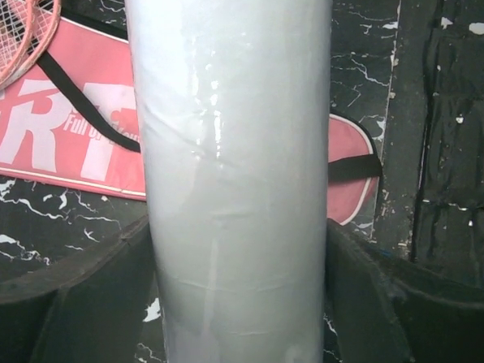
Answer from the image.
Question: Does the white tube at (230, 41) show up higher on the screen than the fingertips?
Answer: yes

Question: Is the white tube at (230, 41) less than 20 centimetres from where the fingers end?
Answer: yes

